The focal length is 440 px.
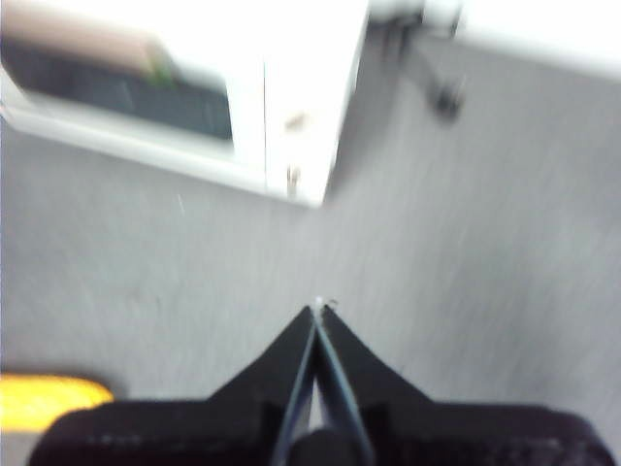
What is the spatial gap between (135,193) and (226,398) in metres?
0.464

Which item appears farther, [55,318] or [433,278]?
[433,278]

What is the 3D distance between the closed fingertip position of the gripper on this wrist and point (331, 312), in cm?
1.2

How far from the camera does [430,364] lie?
440 mm

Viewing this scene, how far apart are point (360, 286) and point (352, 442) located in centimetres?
39.8

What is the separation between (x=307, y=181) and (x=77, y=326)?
0.264 meters

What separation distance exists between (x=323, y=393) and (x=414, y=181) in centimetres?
46.9

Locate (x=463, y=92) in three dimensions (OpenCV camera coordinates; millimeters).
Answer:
(210, -201, 636)

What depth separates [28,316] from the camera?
0.418 m

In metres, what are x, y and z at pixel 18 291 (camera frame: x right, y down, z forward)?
(-0.292, 0.059, 0.428)

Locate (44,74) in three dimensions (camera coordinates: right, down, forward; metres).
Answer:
(-0.270, -0.155, 0.431)

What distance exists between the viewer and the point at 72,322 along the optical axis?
42.0 cm

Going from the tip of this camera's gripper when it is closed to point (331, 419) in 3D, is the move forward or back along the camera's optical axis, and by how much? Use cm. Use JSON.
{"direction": "back", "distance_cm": 3.4}

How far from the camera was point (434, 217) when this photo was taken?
52.7 cm

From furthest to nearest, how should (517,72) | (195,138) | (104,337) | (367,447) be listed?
(517,72)
(195,138)
(104,337)
(367,447)

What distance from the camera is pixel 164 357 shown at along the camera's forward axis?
41.5cm

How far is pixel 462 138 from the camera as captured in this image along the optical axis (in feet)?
1.950

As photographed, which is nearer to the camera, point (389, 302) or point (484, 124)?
point (389, 302)

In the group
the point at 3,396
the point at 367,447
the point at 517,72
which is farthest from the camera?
the point at 517,72

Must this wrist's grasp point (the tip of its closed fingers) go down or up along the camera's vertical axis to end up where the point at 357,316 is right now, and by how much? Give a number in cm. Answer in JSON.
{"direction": "down", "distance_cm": 6.3}

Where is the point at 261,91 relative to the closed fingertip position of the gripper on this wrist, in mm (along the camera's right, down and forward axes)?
(-48, -144, 235)

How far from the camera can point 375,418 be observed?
65 mm

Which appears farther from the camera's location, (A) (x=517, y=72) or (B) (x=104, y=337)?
(A) (x=517, y=72)

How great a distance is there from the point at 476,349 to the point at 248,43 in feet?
1.187

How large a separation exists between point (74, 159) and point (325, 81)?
0.330 m

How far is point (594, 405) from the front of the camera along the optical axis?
0.438 metres

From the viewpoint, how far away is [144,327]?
0.426 metres
